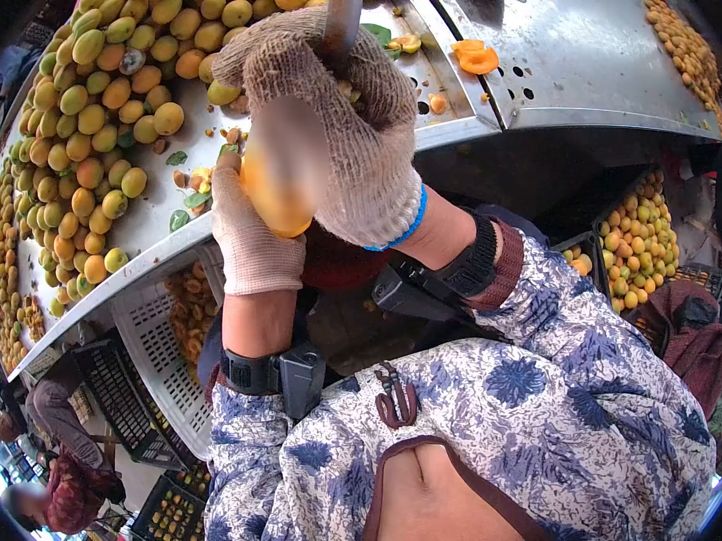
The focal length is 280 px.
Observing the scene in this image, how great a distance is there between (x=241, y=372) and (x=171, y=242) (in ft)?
0.637

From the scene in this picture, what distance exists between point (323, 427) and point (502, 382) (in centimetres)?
15.1

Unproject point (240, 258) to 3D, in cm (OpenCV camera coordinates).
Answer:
(-8.6, -0.9, 18.7)

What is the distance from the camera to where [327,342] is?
78.5cm

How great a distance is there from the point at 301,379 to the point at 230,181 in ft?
0.543

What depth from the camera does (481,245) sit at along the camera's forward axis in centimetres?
16.9

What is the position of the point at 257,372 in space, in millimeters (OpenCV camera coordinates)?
(-88, 86, 213)

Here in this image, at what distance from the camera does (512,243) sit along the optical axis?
176 mm

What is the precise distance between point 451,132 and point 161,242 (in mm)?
364

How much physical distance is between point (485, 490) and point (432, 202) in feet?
0.599

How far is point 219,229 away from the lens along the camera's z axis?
189 millimetres

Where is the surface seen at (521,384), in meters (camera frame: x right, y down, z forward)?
(0.119, 0.084, 0.169)

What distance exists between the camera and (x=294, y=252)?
0.712ft

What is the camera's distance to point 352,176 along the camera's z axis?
97 millimetres

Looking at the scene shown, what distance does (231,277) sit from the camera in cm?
19.0

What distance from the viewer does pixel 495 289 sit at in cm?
18.0

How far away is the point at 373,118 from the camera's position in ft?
0.329

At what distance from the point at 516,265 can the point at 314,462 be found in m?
0.219
